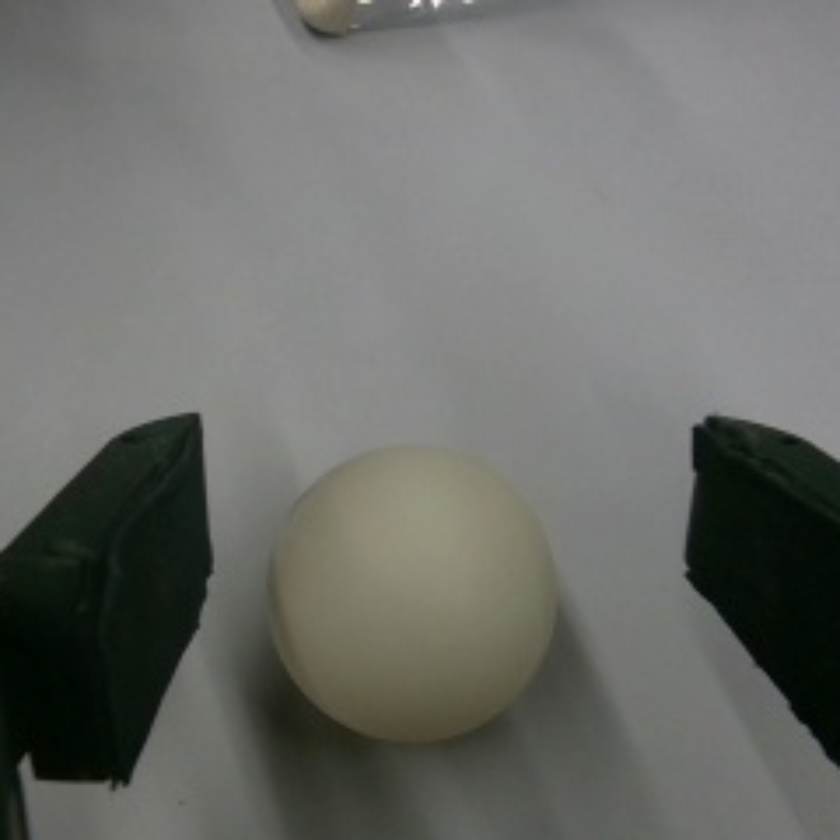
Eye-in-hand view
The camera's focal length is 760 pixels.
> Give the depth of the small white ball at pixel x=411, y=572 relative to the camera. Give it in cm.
about 9.0 centimeters
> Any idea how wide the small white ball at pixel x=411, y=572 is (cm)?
about 3.7 centimeters
